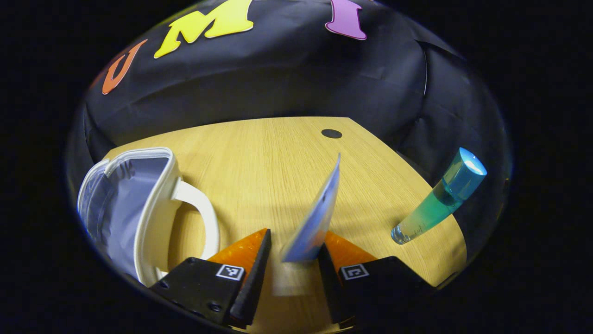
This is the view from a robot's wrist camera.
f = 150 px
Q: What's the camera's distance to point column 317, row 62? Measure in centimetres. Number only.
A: 30.2
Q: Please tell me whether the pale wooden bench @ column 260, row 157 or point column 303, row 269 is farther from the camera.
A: pale wooden bench @ column 260, row 157
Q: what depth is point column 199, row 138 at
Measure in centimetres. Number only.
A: 29.8
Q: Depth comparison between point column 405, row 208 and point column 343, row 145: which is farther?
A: point column 343, row 145
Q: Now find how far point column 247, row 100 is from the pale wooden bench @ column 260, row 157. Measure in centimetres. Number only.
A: 23.2
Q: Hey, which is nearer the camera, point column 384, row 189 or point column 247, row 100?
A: point column 384, row 189
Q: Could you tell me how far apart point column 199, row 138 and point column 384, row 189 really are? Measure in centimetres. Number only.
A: 40.6
